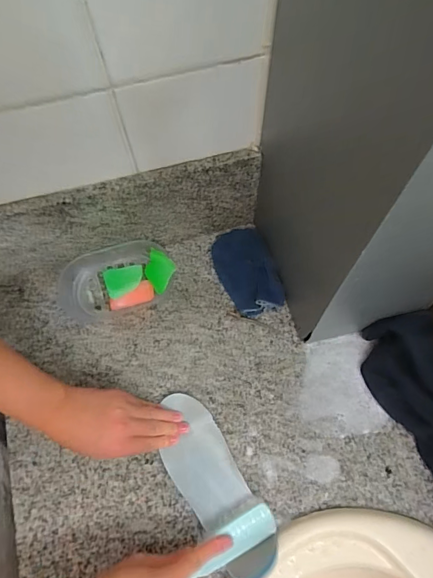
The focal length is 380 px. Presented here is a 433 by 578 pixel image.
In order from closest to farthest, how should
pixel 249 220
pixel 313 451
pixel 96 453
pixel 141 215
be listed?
pixel 96 453, pixel 313 451, pixel 141 215, pixel 249 220

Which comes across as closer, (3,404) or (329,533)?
(3,404)

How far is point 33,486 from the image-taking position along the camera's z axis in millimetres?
467

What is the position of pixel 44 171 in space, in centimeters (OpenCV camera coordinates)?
(-19.3, -13.2, 43.6)

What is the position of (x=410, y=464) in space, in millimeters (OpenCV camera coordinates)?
(249, 225, 471)

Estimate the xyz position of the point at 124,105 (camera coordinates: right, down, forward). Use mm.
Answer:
(-96, -190, 403)

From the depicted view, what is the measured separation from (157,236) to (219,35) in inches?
10.75

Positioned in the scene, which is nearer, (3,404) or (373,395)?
(3,404)

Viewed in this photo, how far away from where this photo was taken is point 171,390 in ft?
1.683

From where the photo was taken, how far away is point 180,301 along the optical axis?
0.571 metres

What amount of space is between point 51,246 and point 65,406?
0.746 ft

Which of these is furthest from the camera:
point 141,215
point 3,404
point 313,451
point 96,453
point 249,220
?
point 249,220

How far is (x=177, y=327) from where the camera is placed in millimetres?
552

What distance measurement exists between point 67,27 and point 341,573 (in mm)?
663

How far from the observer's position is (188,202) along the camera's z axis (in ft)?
1.741

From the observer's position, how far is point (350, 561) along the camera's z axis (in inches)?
16.79

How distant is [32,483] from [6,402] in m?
0.149

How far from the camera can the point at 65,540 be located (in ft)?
1.451

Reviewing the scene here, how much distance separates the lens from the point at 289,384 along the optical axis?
20.32 inches

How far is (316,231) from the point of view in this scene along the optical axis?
1.845 feet

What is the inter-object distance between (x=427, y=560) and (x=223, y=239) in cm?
49.0

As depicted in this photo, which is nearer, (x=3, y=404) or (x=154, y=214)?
(x=3, y=404)

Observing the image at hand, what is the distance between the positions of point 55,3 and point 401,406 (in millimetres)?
555
